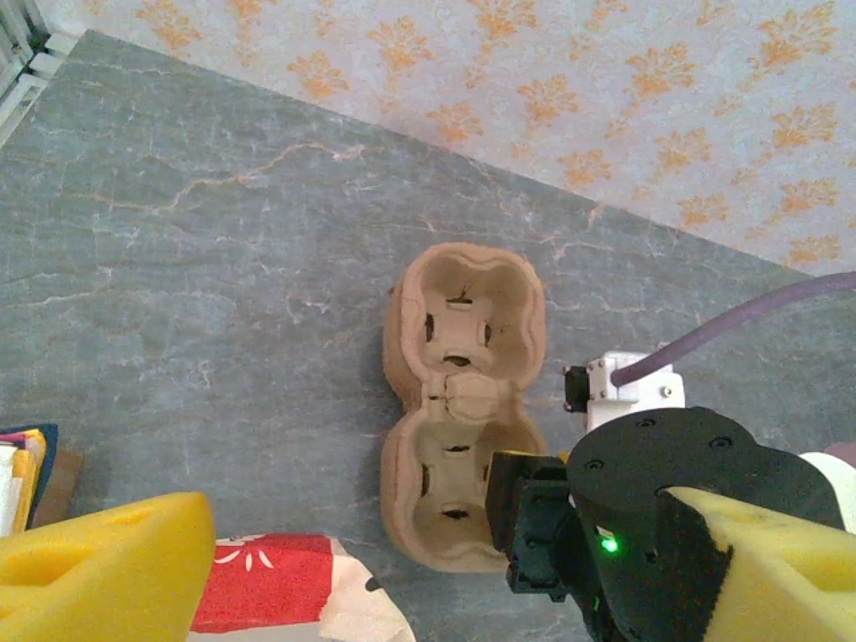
What distance along the pointing axis separates the jaws from the brown pulp cup carrier at (462, 401), in millimetres? Roughly is fine.
Roughly 218 millimetres

What distance along the pointing axis separates the jaws from the red-and-white paper bag at (268, 602), in millimetres? Roughly is fine.
Roughly 35 millimetres

The gripper needs to line up with the brown pulp cup carrier at (462, 401); what side-to-side move does that take, in millimetres? Roughly is fine.
Right: 22 millimetres

